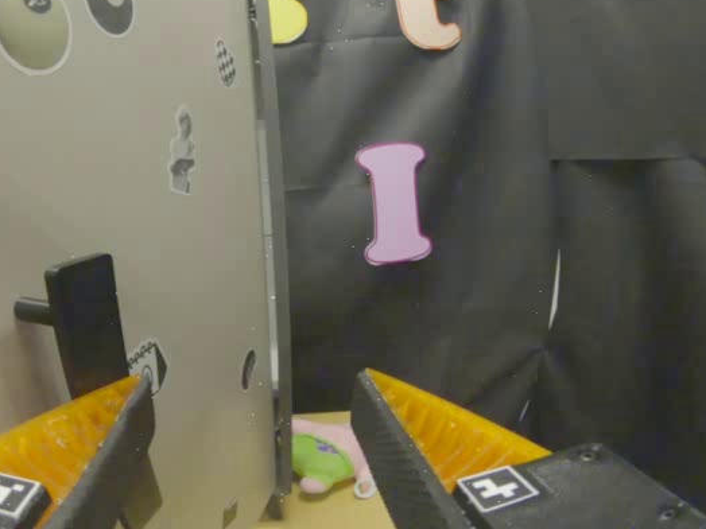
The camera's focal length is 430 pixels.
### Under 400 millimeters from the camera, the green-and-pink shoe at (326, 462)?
No.

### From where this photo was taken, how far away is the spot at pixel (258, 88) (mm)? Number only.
407

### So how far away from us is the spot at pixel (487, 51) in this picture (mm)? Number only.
933

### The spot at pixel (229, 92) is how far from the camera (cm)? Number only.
34.9

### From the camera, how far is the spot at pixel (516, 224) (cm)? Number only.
105.4

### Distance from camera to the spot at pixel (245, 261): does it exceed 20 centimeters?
Yes.

